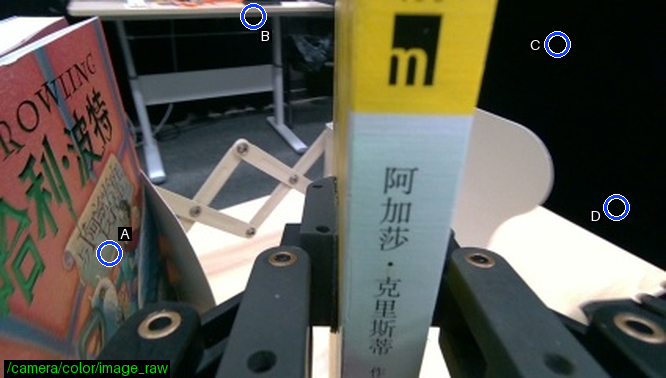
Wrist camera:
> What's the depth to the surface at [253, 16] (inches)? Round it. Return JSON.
{"value_in": 66}
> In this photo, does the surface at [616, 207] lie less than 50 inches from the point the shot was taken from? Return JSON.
{"value": true}
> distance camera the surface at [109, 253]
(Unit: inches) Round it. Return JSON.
{"value_in": 5}
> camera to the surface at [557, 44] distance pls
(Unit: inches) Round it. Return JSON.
{"value_in": 37}
